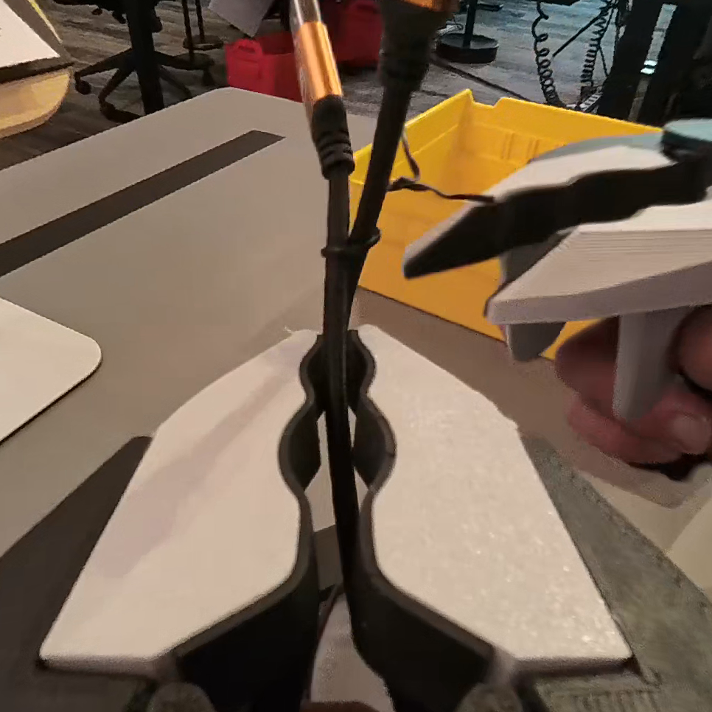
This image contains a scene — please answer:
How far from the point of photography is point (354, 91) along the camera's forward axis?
3.17m

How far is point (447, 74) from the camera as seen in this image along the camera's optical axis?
11.309ft

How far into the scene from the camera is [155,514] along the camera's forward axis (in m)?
0.08

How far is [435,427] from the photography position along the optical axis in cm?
9.6

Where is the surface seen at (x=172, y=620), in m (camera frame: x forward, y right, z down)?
(0.065, -0.021, 0.030)

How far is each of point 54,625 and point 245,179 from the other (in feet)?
2.04

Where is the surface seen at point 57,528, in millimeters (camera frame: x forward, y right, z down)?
(76, -40, 23)

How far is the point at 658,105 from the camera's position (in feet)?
8.26

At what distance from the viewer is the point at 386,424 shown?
9.6 centimetres

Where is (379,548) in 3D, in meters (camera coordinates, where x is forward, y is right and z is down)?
(0.074, 0.003, 0.025)

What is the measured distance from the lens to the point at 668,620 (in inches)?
2.61

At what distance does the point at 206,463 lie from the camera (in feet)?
0.29

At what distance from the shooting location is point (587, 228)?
128 mm

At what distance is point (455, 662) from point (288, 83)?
2968 millimetres
